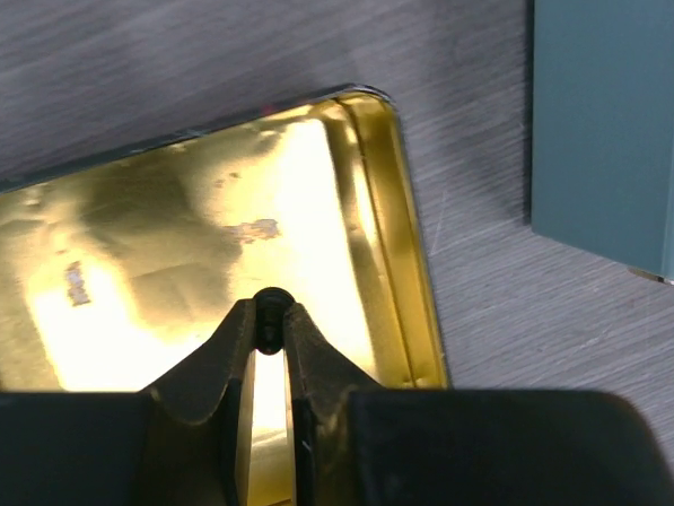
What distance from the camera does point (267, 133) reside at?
7.16 inches

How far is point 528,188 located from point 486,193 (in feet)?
0.063

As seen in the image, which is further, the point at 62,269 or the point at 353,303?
the point at 353,303

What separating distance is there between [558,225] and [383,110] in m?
0.093

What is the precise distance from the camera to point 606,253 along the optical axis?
0.172m

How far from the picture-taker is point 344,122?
186 millimetres

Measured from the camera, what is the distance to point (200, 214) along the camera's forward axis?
184 millimetres

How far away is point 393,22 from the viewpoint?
0.188 m

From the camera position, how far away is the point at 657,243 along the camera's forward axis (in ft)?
0.497

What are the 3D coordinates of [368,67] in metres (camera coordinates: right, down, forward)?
(0.012, -0.071, 0.190)

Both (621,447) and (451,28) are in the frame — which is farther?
(451,28)

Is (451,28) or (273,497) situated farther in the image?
(273,497)

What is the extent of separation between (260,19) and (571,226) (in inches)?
5.37

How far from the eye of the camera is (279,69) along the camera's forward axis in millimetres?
182

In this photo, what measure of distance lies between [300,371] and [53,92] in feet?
0.482

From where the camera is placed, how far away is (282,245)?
0.638 feet

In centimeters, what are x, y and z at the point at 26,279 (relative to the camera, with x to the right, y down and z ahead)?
(-12.0, 1.0, 17.5)

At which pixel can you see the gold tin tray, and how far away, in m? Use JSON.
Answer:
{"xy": [145, 236], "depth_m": 0.182}
